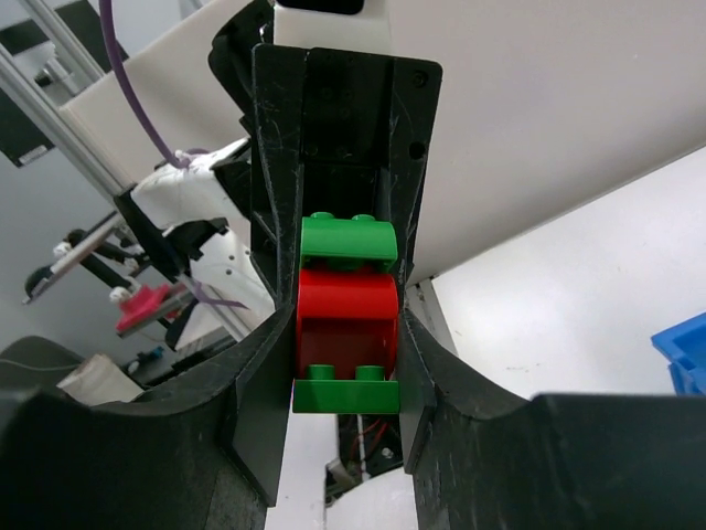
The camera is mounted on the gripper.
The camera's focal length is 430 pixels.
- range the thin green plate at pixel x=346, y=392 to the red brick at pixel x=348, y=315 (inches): 0.9
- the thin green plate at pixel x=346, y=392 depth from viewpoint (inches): 5.1
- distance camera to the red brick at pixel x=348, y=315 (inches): 5.3
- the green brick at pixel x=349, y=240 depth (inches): 5.6
